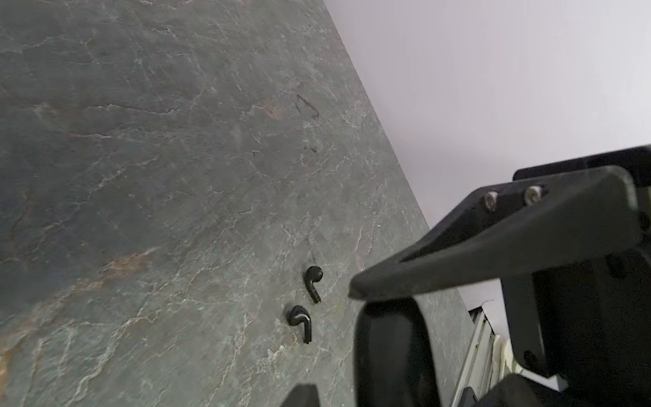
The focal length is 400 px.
> Depth estimate for the surface at column 46, row 394, please.
[A] 15 cm
[B] 23 cm
[B]
> Nearer to camera: the surface at column 529, row 265, or the surface at column 437, row 243?
[A] the surface at column 437, row 243
[B] the surface at column 529, row 265
[B]
> I need to know which is nearer the camera, the surface at column 606, row 231 or the surface at column 419, row 165.
[A] the surface at column 606, row 231
[B] the surface at column 419, row 165
[A]
> Along the viewing direction, how far away is the surface at column 632, row 55?
[A] 13 cm
[B] 56 cm
[C] 27 cm
[B]
> Range to the surface at column 583, row 230?
[A] 5 cm
[B] 18 cm
[C] 10 cm
[C]
